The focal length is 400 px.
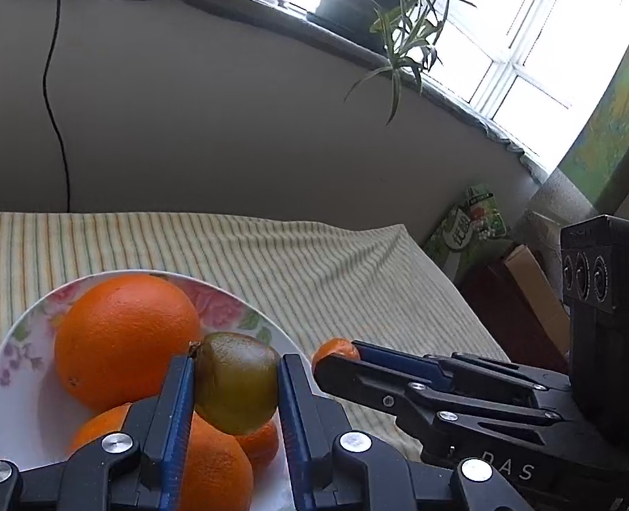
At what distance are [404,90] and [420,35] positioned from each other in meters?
0.17

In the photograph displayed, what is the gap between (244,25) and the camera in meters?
0.38

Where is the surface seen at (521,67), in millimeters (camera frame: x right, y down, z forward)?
(1149, -975, 1762)

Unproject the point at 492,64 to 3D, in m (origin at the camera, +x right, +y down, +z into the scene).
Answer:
(0.963, -0.962, 1.760)

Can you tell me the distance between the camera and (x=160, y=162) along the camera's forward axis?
44.6cm

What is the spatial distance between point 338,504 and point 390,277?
1.222 ft

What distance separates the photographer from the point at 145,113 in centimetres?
39.2

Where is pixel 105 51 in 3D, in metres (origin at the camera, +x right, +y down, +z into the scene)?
(-0.196, -0.206, 0.319)

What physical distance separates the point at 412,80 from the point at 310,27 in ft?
0.68

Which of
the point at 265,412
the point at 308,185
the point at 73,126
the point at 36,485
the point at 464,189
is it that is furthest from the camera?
the point at 464,189

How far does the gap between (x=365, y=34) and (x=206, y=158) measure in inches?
11.46

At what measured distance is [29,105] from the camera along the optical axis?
30.4 cm

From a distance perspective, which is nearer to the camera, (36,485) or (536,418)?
(36,485)

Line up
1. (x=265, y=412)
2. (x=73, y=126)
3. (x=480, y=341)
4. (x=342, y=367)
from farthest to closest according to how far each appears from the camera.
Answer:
1. (x=480, y=341)
2. (x=73, y=126)
3. (x=342, y=367)
4. (x=265, y=412)

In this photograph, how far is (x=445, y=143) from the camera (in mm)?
707

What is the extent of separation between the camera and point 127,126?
1.280ft

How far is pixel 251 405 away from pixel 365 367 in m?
0.07

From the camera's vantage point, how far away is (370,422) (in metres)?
0.27

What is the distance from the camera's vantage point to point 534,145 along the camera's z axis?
1.78 meters

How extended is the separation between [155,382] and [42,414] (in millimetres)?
60

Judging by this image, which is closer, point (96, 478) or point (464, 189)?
point (96, 478)

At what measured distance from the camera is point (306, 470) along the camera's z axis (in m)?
0.07

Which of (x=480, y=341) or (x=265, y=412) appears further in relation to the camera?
(x=480, y=341)
